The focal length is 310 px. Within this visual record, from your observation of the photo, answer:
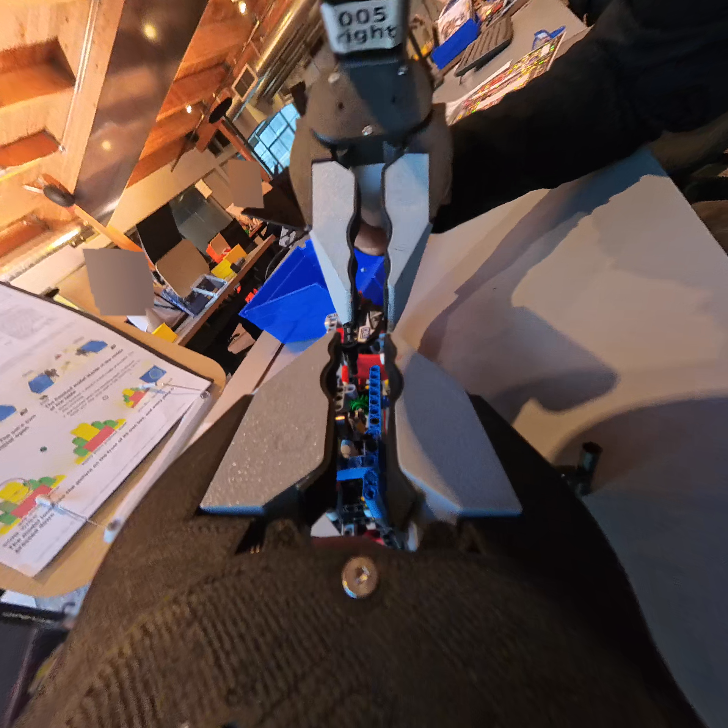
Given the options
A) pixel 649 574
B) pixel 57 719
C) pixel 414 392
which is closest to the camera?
pixel 57 719

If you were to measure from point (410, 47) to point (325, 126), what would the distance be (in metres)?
3.763

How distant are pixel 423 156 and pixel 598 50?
8.89 inches

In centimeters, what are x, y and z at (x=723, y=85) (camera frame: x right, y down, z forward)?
(26.7, -20.7, 22.7)

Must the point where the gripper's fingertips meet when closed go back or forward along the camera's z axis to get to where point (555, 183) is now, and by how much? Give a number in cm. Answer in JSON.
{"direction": "forward", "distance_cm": 15.5}

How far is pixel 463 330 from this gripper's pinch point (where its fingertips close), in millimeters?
193

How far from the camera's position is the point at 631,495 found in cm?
15.4

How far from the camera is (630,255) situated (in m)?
0.246

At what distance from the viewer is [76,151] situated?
14.792 feet

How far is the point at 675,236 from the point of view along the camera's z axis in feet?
0.759

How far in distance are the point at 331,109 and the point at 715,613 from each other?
0.292 metres

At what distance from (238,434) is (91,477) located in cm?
45.1

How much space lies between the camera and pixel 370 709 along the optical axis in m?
0.038

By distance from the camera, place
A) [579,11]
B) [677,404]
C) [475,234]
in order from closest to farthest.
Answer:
[677,404] → [475,234] → [579,11]

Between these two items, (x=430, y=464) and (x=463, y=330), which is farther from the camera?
(x=463, y=330)

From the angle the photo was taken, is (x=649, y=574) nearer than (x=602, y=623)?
No

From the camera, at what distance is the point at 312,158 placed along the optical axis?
0.176 metres

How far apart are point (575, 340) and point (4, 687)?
2.182ft

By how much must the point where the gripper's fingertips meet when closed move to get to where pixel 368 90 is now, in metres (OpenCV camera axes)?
(0.003, -0.141, 0.021)

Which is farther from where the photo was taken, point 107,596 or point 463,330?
point 463,330

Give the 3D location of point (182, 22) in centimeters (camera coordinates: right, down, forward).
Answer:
(-193.8, -364.0, 325.6)

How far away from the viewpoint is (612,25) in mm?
237

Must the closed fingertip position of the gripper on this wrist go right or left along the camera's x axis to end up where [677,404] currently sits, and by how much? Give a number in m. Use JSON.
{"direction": "right", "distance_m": 0.171}

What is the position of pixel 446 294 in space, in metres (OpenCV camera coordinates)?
(0.101, -0.086, 0.376)

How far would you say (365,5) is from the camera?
0.143m

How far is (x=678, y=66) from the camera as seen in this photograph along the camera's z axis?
8.98 inches

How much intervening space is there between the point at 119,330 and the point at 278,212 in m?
0.580
